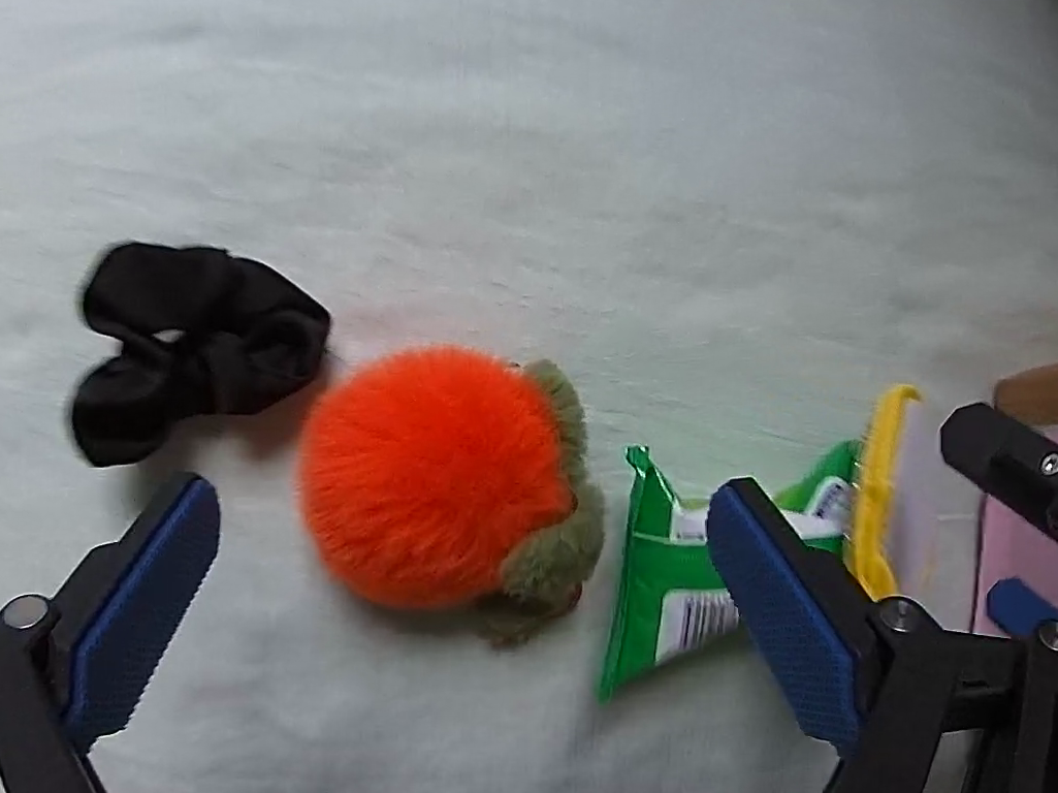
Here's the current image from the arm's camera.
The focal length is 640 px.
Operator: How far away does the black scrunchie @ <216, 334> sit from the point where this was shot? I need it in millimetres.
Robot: 157 millimetres
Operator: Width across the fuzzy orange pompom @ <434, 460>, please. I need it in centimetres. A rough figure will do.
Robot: 6 centimetres
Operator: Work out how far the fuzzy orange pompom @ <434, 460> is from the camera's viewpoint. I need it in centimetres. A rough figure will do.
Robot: 14 centimetres
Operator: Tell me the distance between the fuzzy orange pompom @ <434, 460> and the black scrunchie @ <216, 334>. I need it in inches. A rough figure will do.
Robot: 3 inches
